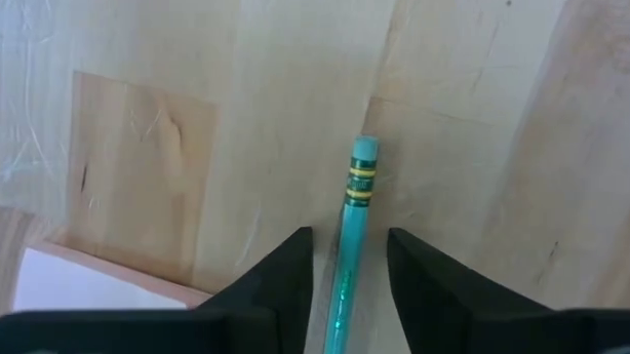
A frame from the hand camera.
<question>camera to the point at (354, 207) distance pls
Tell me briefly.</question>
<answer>Looks like 10.4 cm.</answer>
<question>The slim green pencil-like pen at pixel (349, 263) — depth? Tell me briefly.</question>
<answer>About 10.9 cm.</answer>
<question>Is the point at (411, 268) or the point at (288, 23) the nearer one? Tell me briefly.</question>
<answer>Going with the point at (411, 268).</answer>
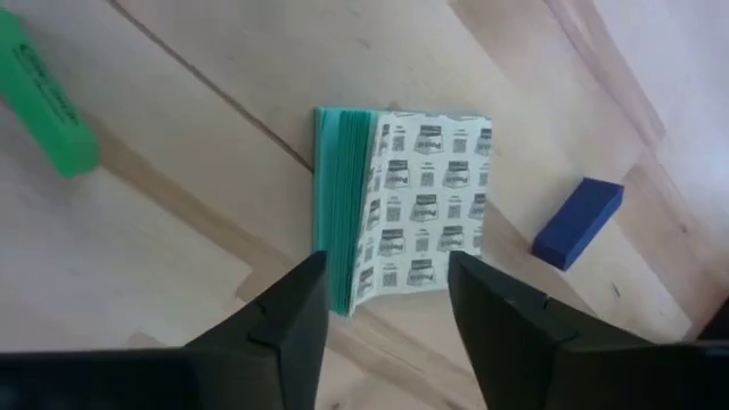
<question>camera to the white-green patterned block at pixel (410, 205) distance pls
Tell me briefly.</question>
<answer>Looks like 15.5 cm.</answer>
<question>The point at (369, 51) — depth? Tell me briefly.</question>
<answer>About 14.4 cm.</answer>
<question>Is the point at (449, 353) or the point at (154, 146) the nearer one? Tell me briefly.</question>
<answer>Going with the point at (154, 146).</answer>
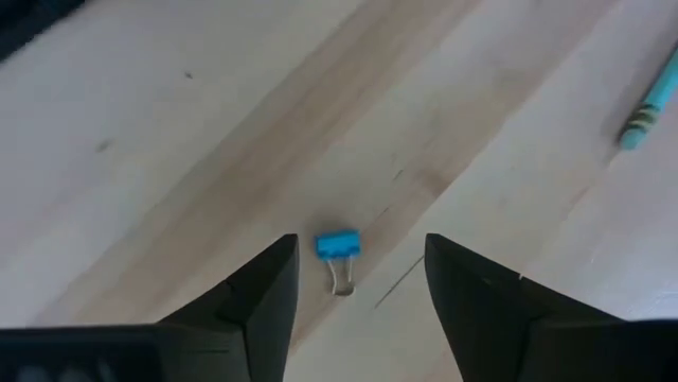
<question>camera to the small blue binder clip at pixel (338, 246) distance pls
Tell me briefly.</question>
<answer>Looks like 12.9 cm.</answer>
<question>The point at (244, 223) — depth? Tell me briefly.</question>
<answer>About 12.9 cm.</answer>
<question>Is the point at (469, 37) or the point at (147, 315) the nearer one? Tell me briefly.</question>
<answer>Going with the point at (147, 315).</answer>
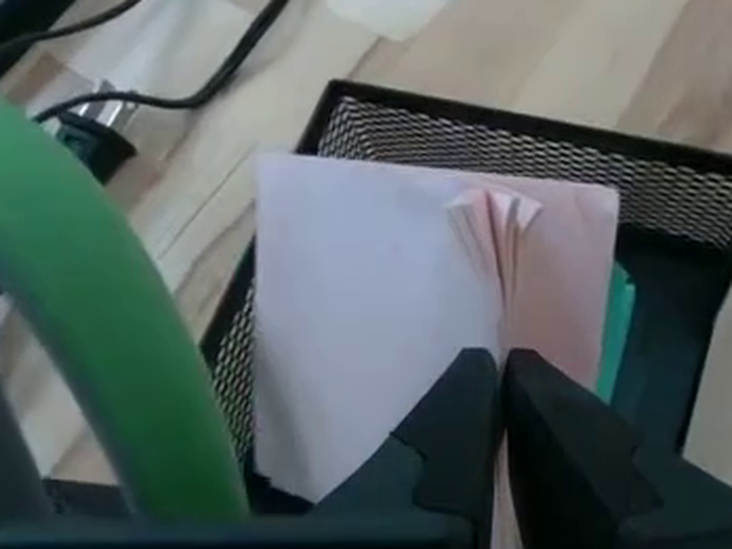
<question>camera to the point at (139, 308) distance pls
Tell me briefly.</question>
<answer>Looks like 6.4 cm.</answer>
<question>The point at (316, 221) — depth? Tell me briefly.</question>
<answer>About 13.1 cm.</answer>
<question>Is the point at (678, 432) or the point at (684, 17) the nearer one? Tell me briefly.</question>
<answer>Going with the point at (678, 432).</answer>
